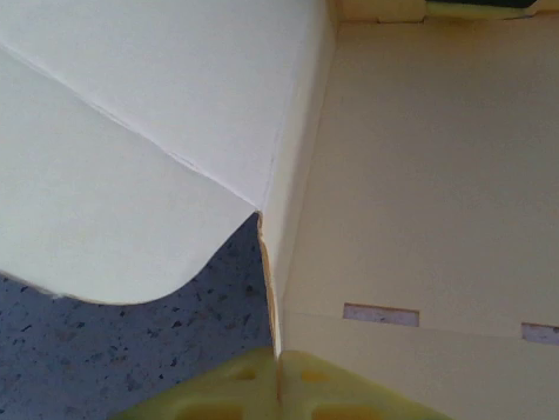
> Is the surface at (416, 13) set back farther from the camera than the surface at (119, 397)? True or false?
true
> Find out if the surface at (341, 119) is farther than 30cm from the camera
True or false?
false
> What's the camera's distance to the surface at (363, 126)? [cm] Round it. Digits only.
16
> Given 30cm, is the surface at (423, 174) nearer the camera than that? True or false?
true
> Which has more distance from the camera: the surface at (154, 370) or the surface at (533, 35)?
surface at (533, 35)
